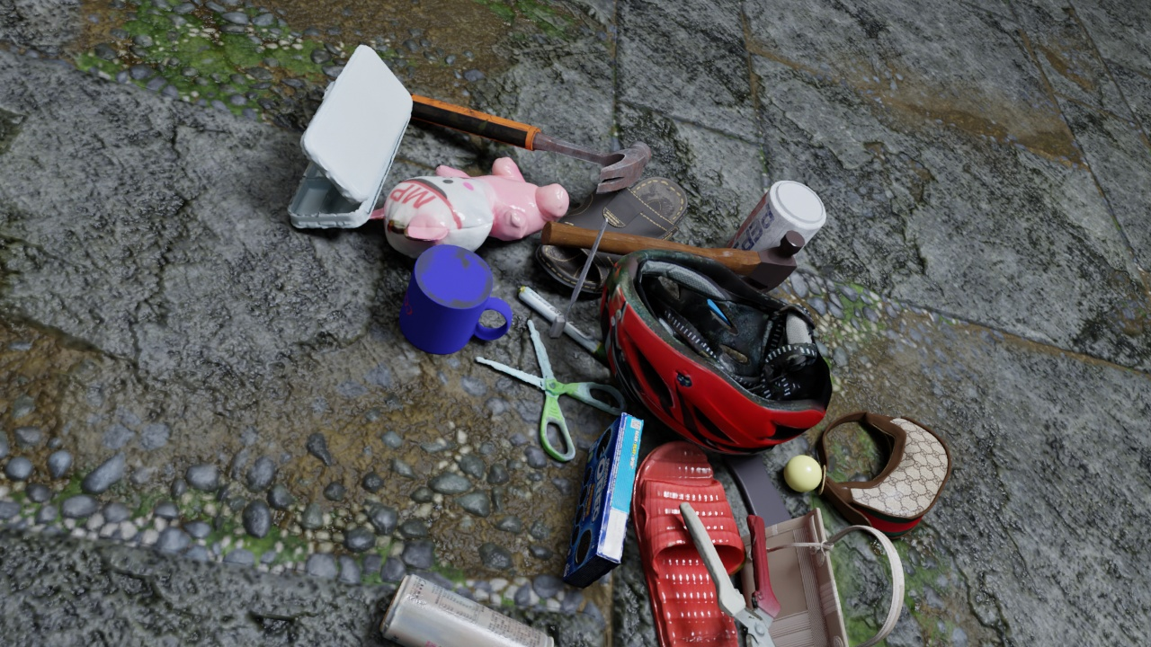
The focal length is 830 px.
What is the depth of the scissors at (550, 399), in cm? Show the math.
Edges: (483, 357), (564, 462)
True size across the line of sight ≈ 14.1 cm
Apparent size = √((564 − 483)² + (462 − 357)²) = 133 px
Depth = focal length × true size / apparent size = 830 × 14.1 / 133 = 88.0 cm
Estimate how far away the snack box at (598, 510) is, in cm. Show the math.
Edges: (622, 412), (588, 585)
True size across the line of sight ≈ 16.7 cm
Apparent size = √((622 − 588)² + (585 − 412)²) = 176 px
Depth = focal length × true size / apparent size = 830 × 16.7 / 176 = 78.8 cm
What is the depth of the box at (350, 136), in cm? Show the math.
Edges: (373, 49), (300, 229)
True size across the line of sight ≈ 20.9 cm
Apparent size = √((373 − 300)² + (229 − 49)²) = 194 px
Depth = focal length × true size / apparent size = 830 × 20.9 / 194 = 89.4 cm
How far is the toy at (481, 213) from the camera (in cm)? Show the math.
Edges: (370, 218), (568, 193)
True size across the line of sight ≈ 22.2 cm
Apparent size = √((568 − 370)² + (218 − 193)²) = 200 px
Depth = focal length × true size / apparent size = 830 × 22.2 / 200 = 92.1 cm
